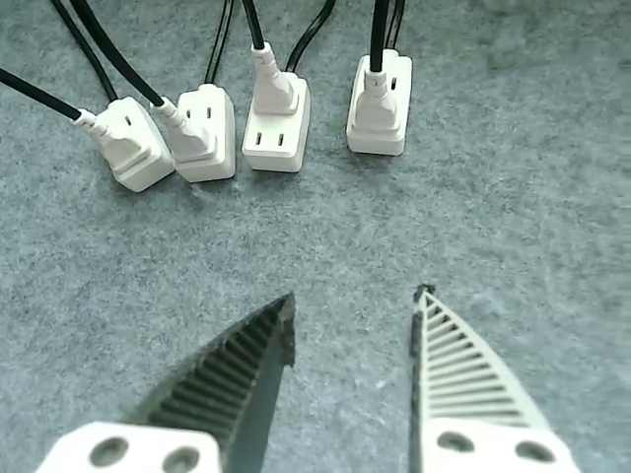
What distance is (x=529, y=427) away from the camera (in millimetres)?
80

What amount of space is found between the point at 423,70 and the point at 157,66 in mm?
163

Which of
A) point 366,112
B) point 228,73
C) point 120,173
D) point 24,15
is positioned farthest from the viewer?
point 24,15

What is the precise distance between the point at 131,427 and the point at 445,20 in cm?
25.5

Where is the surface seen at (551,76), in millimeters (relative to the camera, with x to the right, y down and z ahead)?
(123, -83, 231)

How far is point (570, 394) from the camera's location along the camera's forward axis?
19.4 centimetres

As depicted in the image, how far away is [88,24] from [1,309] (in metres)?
0.185

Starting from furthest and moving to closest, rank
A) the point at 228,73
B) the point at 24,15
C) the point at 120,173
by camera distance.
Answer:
the point at 24,15 → the point at 228,73 → the point at 120,173

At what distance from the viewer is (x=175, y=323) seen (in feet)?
0.774

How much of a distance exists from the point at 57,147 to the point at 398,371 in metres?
0.243

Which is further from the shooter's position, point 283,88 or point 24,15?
point 24,15

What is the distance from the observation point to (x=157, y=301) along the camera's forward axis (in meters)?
0.241

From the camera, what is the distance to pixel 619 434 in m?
0.187

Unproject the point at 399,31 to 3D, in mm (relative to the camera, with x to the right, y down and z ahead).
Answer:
(48, -117, 254)

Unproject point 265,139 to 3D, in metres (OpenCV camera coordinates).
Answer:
(-0.025, -0.050, 0.229)

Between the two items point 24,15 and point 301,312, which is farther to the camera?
point 24,15

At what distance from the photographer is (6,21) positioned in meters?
0.317

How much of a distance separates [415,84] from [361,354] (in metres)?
0.147

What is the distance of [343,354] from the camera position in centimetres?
21.6

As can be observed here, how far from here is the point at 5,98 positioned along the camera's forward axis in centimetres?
29.7

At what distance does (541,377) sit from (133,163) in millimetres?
226

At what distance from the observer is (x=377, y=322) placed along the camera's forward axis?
216 mm

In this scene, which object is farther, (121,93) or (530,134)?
(121,93)
